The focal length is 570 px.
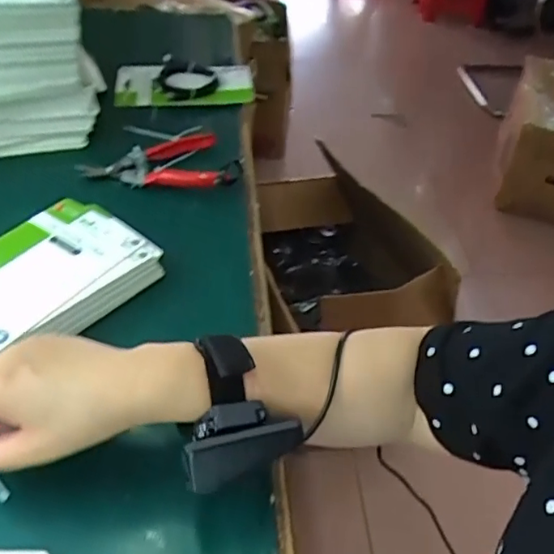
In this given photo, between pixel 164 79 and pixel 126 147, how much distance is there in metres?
0.141

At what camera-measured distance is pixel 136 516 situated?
1.178 feet

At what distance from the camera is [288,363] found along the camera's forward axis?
36.0 cm

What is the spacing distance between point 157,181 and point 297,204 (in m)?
0.939

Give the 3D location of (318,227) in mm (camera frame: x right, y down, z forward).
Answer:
(111, -133, 1513)

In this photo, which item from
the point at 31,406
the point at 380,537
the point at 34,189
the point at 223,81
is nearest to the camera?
the point at 31,406

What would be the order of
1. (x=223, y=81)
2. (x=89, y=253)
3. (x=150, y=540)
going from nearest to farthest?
(x=150, y=540) < (x=89, y=253) < (x=223, y=81)

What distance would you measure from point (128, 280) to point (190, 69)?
399 mm

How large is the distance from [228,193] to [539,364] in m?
0.382

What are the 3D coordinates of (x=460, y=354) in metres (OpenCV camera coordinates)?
(0.112, 0.047, 0.347)

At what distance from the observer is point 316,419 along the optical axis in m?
0.351

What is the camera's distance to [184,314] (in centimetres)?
52.6

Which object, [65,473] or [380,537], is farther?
[380,537]

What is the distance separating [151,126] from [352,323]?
53.2 cm

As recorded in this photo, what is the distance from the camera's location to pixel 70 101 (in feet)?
1.965

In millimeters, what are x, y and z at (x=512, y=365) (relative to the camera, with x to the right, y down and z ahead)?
(131, 49, 315)

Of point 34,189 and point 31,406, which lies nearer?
point 31,406

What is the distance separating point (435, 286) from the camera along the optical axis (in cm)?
102.2

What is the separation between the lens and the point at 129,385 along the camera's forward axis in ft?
1.082

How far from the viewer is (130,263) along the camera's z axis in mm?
483

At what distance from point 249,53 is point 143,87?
3.233 feet

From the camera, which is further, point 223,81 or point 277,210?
point 277,210

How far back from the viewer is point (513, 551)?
0.868 ft
